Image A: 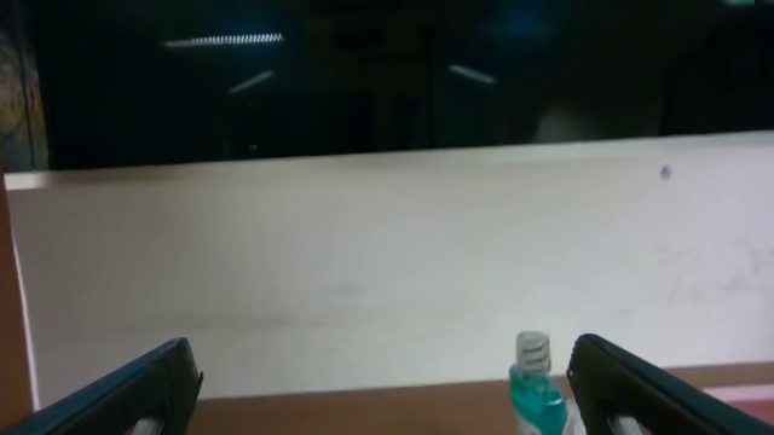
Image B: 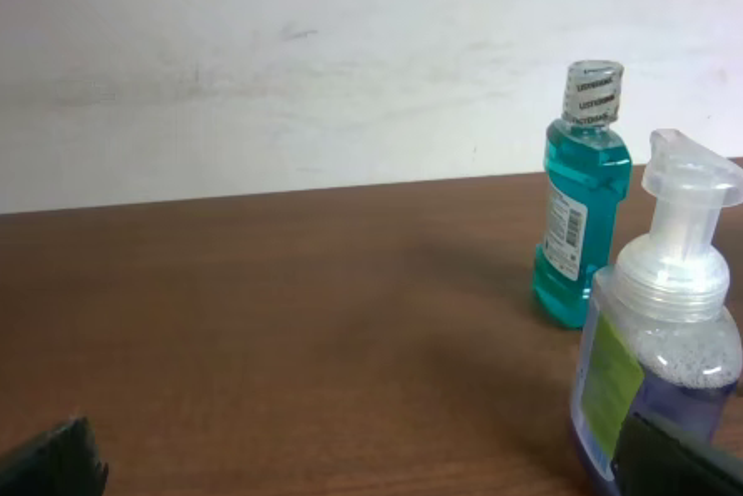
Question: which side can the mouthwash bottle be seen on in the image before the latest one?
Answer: Right.

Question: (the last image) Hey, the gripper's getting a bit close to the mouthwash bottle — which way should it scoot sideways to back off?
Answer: Left.

